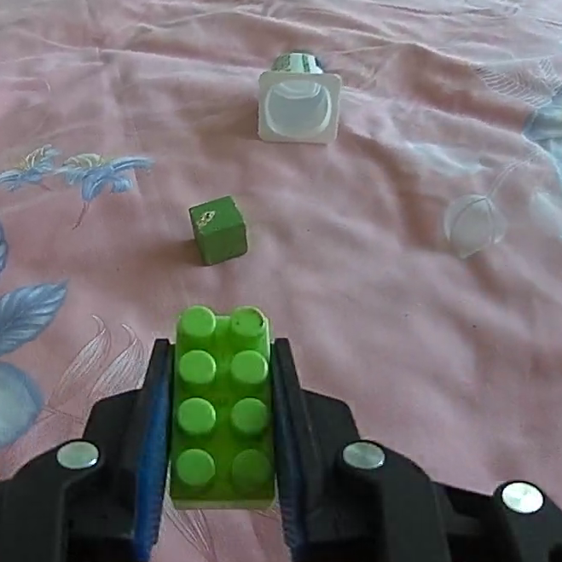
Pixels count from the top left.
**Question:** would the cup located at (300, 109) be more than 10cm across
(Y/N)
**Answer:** N.

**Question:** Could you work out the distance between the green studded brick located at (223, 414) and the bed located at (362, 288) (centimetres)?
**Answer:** 23.2cm.

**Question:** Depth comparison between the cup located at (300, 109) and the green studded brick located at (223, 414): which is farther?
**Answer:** The cup.

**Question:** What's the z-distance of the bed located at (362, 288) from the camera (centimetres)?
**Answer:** 31.6cm.

